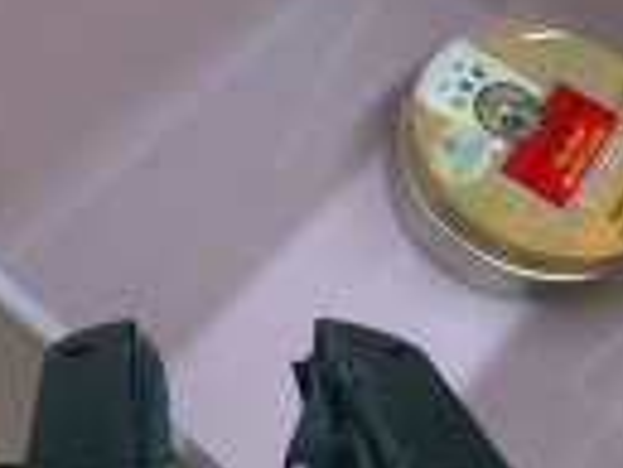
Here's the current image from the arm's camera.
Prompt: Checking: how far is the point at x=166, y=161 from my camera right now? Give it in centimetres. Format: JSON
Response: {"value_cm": 27.4}

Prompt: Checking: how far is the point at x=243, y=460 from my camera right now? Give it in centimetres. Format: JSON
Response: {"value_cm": 23.8}

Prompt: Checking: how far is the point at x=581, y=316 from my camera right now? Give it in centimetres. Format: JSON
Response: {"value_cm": 28.3}

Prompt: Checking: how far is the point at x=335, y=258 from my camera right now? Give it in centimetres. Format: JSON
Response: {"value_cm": 27.3}

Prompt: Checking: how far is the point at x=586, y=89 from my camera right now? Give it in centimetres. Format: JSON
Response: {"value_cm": 28.7}

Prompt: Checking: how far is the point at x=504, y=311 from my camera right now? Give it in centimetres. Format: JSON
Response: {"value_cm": 27.8}

